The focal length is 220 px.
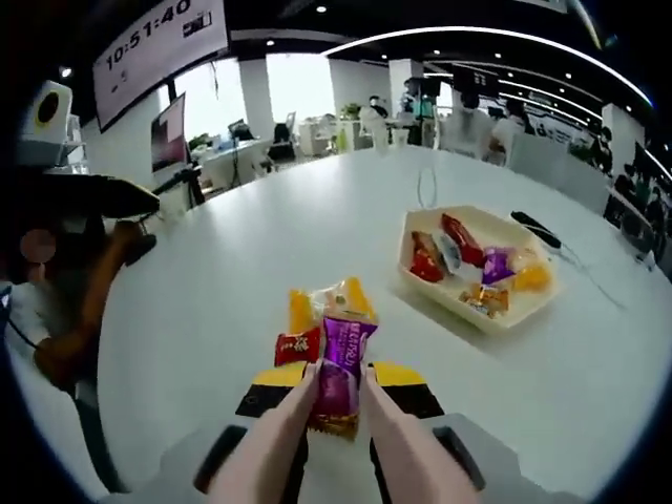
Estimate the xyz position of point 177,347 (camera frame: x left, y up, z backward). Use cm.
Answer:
(17.3, -9.3, -17.8)

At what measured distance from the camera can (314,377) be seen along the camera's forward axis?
0.304ft

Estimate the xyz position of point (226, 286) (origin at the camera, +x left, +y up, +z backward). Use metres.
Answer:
(0.141, -0.032, -0.249)

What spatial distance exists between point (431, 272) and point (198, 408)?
0.26 metres

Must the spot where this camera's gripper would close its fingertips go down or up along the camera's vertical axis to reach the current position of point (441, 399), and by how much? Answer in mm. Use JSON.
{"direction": "down", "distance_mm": 48}

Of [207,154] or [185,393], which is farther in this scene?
[207,154]

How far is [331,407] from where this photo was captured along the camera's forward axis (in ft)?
0.33

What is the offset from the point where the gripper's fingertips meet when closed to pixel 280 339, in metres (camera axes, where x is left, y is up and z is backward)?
(0.061, -0.012, -0.047)

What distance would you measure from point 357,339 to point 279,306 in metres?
0.11

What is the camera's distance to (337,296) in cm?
20.0

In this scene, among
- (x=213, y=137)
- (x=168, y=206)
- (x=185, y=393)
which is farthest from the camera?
(x=213, y=137)

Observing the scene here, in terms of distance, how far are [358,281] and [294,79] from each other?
542.7cm

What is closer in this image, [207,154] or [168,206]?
[168,206]

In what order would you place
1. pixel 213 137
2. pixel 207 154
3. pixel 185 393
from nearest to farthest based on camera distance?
pixel 185 393 → pixel 207 154 → pixel 213 137

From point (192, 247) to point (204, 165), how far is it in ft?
5.59

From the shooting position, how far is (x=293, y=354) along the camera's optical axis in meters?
0.16

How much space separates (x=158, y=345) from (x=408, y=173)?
2.016 ft

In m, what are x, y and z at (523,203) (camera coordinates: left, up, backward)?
(-0.439, 0.136, -0.384)

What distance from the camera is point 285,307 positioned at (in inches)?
8.58

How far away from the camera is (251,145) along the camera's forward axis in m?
1.74

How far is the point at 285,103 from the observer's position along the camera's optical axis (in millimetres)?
3870

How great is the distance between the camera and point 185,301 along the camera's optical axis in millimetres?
230

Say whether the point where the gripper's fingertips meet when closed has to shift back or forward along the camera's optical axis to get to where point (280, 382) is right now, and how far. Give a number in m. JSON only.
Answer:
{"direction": "back", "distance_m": 0.048}

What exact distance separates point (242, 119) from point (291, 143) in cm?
265.6

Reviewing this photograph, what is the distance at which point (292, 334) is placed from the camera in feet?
0.59

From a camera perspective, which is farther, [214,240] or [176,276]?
[214,240]

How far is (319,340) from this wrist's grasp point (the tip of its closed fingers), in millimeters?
50
